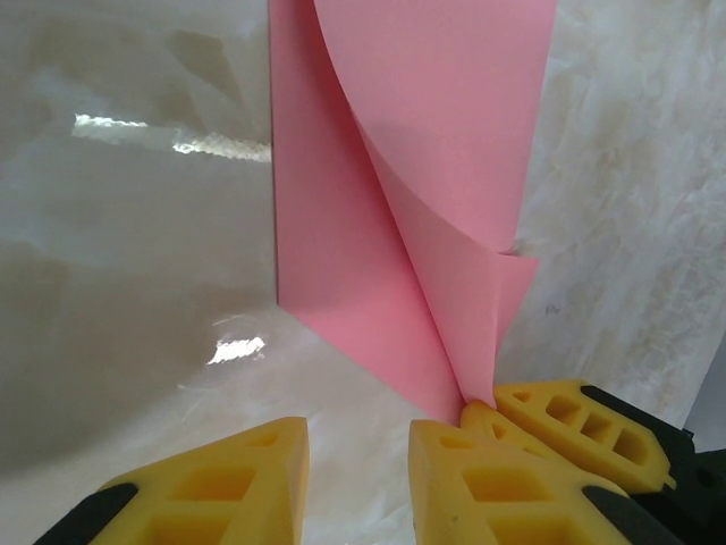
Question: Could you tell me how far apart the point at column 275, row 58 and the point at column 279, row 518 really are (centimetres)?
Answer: 8.3

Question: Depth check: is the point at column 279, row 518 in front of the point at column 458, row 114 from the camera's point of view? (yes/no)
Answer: Yes

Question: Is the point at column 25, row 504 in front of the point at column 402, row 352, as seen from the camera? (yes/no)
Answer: Yes

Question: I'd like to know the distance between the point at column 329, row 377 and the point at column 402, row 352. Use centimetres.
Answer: 2.7

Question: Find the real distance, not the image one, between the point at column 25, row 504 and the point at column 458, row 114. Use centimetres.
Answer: 13.7

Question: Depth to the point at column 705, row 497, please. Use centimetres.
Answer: 12.7

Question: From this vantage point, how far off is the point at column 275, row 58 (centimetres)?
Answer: 8.9

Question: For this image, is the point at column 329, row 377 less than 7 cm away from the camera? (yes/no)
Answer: No

